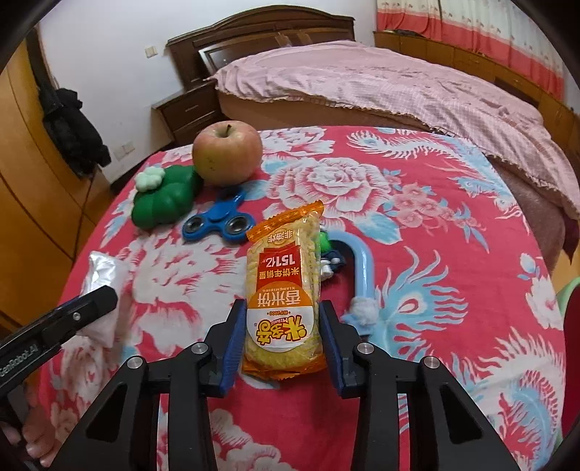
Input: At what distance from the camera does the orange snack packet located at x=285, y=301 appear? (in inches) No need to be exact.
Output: I'd estimate 4 in.
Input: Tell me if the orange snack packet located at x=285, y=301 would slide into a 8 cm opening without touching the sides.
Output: yes
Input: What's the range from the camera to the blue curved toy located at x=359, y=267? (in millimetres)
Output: I'd say 126 mm.
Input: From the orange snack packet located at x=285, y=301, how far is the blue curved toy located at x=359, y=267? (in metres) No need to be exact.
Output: ~0.05 m
